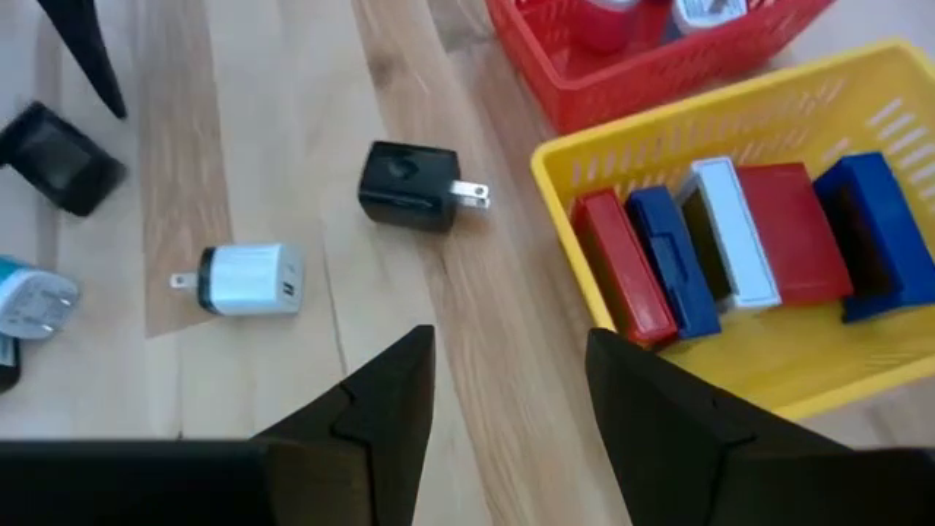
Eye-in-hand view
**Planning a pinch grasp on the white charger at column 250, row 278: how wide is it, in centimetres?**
Something like 3cm.

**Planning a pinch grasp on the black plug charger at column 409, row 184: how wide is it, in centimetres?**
Something like 4cm.

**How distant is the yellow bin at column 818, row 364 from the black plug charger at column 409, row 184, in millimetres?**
Around 185mm.

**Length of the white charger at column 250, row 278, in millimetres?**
Best guess, 56mm.

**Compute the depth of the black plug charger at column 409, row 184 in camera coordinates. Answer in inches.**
8in or so.

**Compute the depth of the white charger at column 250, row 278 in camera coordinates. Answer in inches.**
Roughly 8in.

